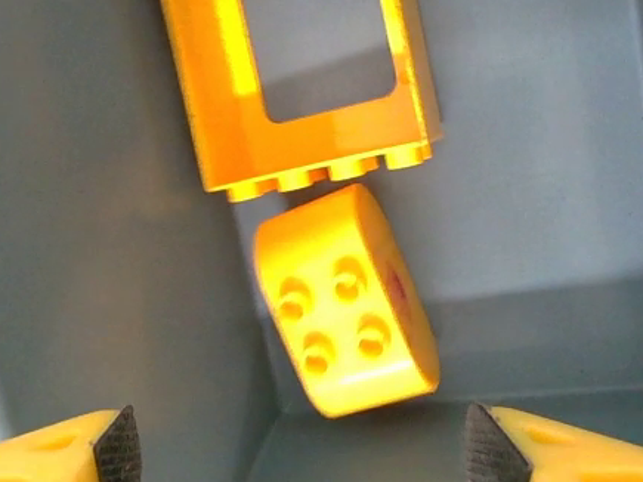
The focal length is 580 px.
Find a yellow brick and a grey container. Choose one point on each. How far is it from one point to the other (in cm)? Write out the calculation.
Yellow brick: at (337, 289), depth ≈ 15.5 cm
Grey container: at (581, 226), depth ≈ 17.1 cm
Offset across the image ≈ 7.5 cm
Depth offset = 17.1 - 15.5 = 1.6 cm
Straight-line distance = sqrt(offset across the image^2 + depth offset^2) = sqrt(7.5^2 + 1.6^2) = 7.7 cm
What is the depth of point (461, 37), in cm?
17.1
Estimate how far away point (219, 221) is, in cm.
18.8
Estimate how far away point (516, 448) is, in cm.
7.3
